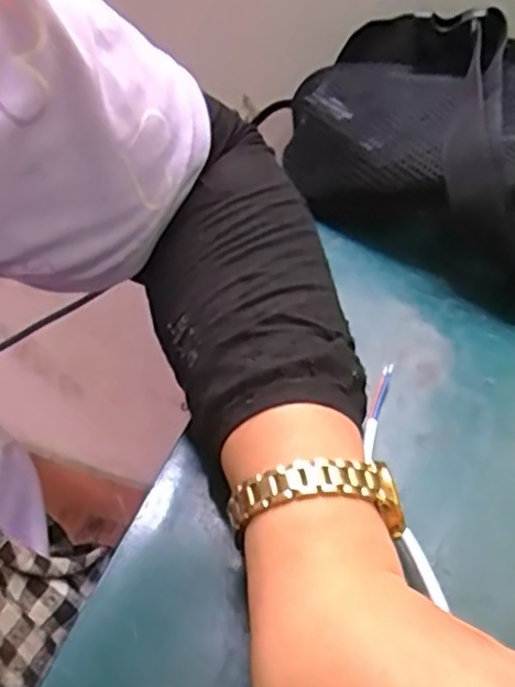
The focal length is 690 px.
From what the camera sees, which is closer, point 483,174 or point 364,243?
point 483,174

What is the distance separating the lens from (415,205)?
0.370 metres

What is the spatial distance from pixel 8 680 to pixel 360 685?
138 millimetres

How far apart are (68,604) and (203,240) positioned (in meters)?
0.159

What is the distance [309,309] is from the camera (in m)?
0.277

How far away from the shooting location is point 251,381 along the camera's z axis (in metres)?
0.252

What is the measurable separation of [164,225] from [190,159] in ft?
0.098

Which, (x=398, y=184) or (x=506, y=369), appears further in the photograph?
(x=398, y=184)

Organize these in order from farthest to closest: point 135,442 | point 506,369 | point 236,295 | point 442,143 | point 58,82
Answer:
point 135,442, point 442,143, point 506,369, point 236,295, point 58,82

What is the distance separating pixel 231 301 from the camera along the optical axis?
28.1 centimetres

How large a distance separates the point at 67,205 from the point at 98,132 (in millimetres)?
29

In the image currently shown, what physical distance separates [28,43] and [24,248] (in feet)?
0.234

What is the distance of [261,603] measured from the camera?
0.201m

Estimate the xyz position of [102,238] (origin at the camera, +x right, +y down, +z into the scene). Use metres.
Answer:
(-0.060, -0.040, 0.292)

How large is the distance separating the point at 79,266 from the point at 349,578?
17.4cm

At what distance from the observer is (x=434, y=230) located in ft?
1.210

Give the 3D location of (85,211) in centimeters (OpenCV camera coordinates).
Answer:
(-6.4, -4.8, 28.0)

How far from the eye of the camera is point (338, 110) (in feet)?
1.388

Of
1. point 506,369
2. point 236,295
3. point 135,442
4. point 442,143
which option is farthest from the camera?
point 135,442

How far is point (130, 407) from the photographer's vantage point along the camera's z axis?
0.962 metres

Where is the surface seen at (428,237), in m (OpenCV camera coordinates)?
(0.094, -0.057, 0.375)

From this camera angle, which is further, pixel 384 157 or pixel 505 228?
pixel 384 157

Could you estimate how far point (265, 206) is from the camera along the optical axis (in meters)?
0.312
